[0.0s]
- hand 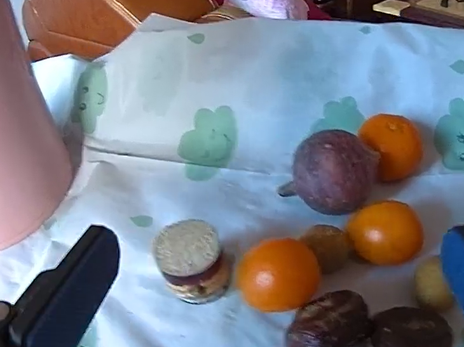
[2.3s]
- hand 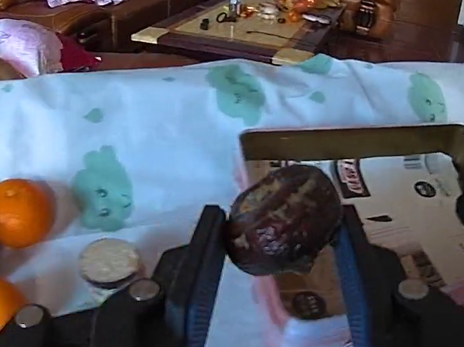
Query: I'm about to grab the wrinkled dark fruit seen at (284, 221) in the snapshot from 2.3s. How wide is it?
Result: About 37 millimetres.
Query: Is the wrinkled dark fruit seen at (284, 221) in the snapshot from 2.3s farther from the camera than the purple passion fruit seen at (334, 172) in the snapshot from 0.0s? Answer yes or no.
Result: No.
